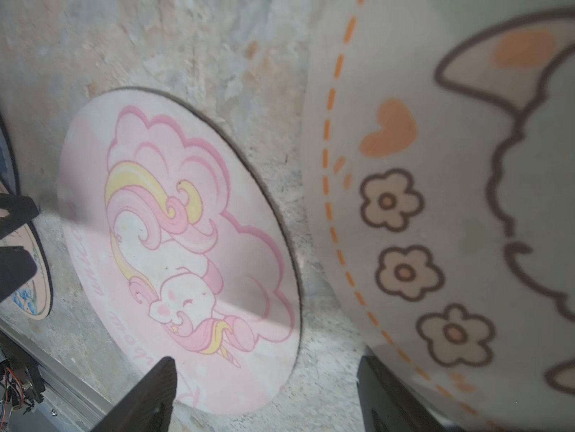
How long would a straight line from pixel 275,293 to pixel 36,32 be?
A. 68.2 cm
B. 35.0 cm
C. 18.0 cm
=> C. 18.0 cm
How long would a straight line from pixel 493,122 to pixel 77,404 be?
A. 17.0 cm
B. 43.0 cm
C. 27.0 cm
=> B. 43.0 cm
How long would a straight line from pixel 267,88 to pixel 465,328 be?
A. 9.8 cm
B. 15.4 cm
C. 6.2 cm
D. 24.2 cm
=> A. 9.8 cm
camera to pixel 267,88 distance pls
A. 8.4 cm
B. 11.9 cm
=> A. 8.4 cm
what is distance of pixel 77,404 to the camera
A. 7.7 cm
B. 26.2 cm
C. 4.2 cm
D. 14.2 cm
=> B. 26.2 cm
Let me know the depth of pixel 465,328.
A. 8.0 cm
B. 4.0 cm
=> A. 8.0 cm
